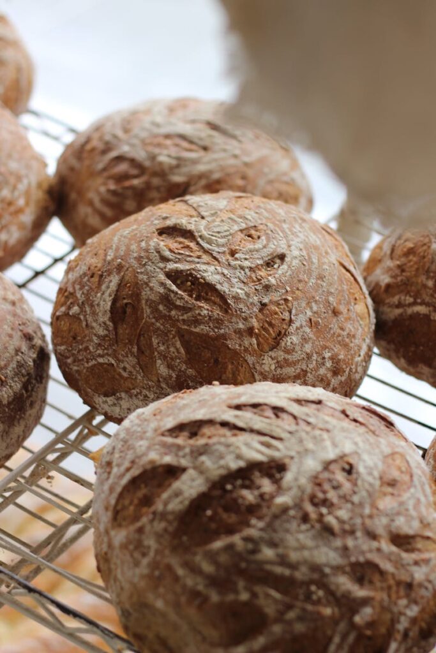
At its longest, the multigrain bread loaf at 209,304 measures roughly 20.0 cm.
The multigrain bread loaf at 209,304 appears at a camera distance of 72.1 cm.
